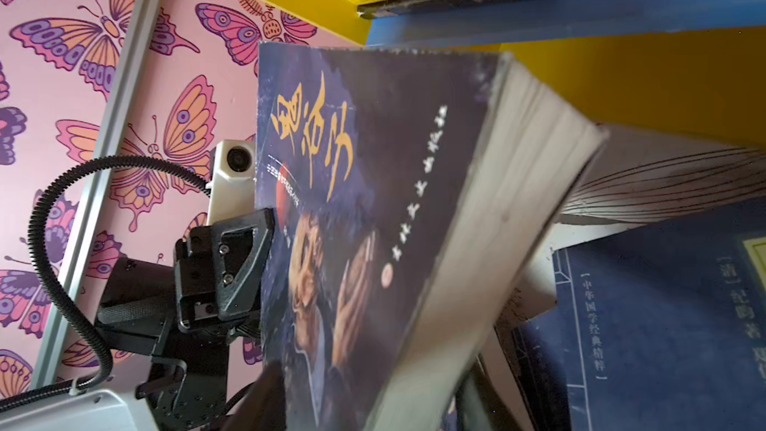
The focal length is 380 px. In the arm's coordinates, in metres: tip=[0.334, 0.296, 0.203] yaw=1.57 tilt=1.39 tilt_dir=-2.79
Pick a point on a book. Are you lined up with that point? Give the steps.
Book: pixel (423, 155)
Spot straight below the gripper: (362, 380)
Error right in the image ≈ 0.047 m
Error up in the image ≈ 0.029 m
Image right, in the arm's axes = (cos(yaw), sin(yaw)) = (cos(1.57), sin(1.57)) = (0.001, 1.000)
Image up, in the arm's axes = (-sin(yaw), cos(yaw)) = (-1.000, 0.001)
Move = error right × image right + error up × image up = 0.047 × (0.001, 1.000) + 0.029 × (-1.000, 0.001) = (-0.029, 0.047) m
Goal = tip + move = (0.334, 0.296) + (-0.029, 0.047) = (0.305, 0.343) m
Length of the move = √((-0.029)² + 0.047²) = 0.055 m
Lined up (within 0.02 m)? 0.055 ≥ 0.02, so no
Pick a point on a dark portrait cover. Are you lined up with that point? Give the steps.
Dark portrait cover: pixel (371, 120)
Spot straight below the gripper: (362, 380)
Error right in the image ≈ 0.032 m
Error up in the image ≈ 0.051 m
Image right, in the arm's axes = (cos(yaw), sin(yaw)) = (cos(1.57), sin(1.57)) = (0.001, 1.000)
Image up, in the arm's axes = (-sin(yaw), cos(yaw)) = (-1.000, 0.001)
Move = error right × image right + error up × image up = 0.032 × (0.001, 1.000) + 0.051 × (-1.000, 0.001) = (-0.051, 0.032) m
Goal = tip + move = (0.334, 0.296) + (-0.051, 0.032) = (0.283, 0.328) m
Length of the move = √((-0.051)² + 0.032²) = 0.060 m
Lined up (within 0.02 m)? 0.060 ≥ 0.02, so no
